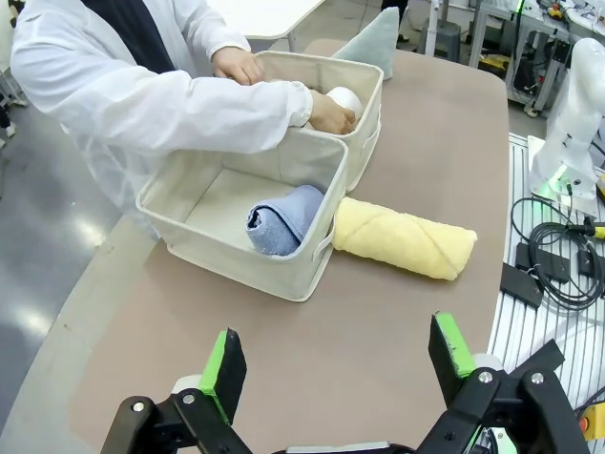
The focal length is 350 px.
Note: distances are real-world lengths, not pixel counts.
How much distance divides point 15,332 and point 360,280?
201.3cm

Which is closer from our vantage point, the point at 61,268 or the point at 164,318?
the point at 164,318

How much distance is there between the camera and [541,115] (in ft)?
6.577

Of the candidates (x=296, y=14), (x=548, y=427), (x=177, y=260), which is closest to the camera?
(x=548, y=427)

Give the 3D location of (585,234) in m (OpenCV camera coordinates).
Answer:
(0.700, 0.015, 0.651)

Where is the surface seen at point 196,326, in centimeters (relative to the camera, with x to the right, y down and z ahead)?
(-16.8, 15.7, 51.4)

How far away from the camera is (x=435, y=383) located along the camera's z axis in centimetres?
43.5

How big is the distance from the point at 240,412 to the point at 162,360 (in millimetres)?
151

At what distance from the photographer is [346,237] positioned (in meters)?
0.516

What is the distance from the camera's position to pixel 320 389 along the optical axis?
0.449m

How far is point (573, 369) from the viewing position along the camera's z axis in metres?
0.517

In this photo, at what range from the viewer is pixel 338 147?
0.518 meters

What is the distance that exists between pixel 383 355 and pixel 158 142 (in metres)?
0.436

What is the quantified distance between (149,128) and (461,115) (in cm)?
66.9

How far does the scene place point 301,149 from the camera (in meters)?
0.554

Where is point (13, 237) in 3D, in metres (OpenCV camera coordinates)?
(-2.022, 0.064, 1.818)

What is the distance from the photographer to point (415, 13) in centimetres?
297.1

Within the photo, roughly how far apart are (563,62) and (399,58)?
1.762m

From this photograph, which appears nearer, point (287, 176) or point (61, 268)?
point (287, 176)

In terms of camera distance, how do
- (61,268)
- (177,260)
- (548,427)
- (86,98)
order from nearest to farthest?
(548,427) → (86,98) → (177,260) → (61,268)

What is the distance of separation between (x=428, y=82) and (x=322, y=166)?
1.538 ft

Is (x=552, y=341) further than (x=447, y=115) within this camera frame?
No

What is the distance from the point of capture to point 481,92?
2.549 ft
